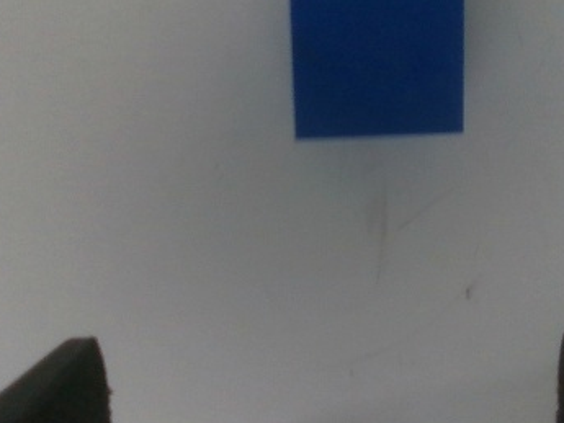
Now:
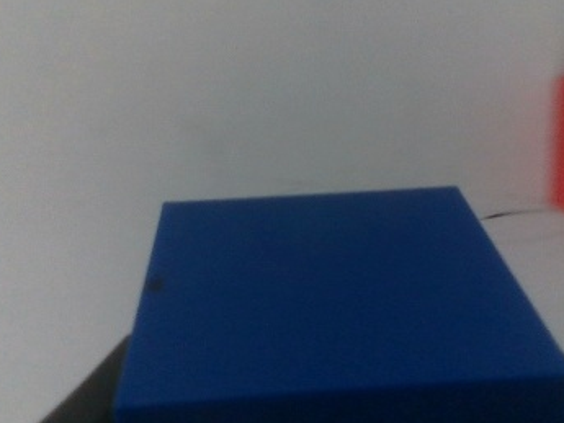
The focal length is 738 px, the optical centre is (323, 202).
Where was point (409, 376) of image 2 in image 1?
moved
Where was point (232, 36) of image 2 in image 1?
out of view
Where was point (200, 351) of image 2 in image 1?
on the gripper
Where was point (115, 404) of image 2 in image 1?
on the gripper
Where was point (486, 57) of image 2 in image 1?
out of view
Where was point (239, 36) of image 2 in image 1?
out of view
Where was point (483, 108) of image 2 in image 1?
out of view
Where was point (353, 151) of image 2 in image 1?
out of view
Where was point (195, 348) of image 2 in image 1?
on the gripper
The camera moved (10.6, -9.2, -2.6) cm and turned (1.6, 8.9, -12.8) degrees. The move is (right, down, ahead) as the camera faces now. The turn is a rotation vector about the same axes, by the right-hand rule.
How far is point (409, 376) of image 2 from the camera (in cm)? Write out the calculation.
In image 1: it moved, so can't triangulate
Depth ~ 9.8 cm
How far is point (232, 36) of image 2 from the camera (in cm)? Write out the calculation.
In image 1: out of view, so can't triangulate
Depth ~ 26.6 cm
